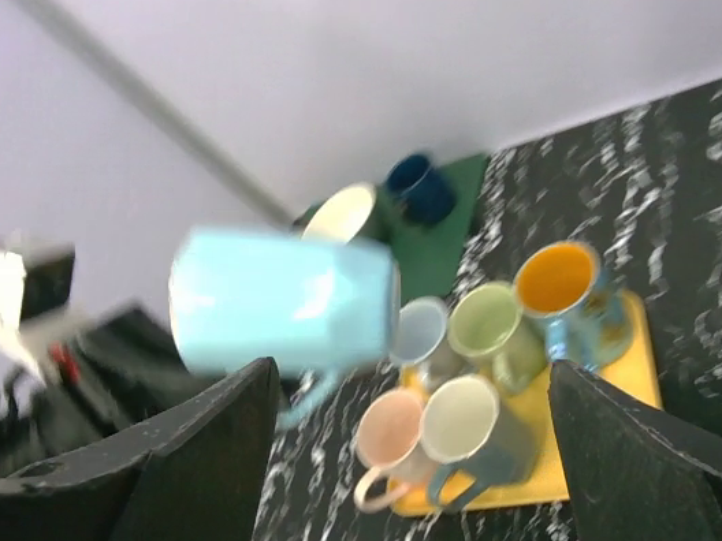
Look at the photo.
If a crop mistakenly cut the part of the yellow tray near [631, 372] out of the photo, which half was kept, right or left?
Answer:
Left.
If one sentence says the green mug near [486, 320] is not left of centre and another says the green mug near [486, 320] is not right of centre, which sentence is correct, the second or the first?
Answer:
The first.
To drag the light blue mug near [312, 303] away from the green mug near [486, 320], should I pull it leftward in the picture?
Answer:
Yes.
If the photo were rotated 360 degrees, which side would the yellow tray near [631, 372] end up on, left or right?
Answer:
Right.
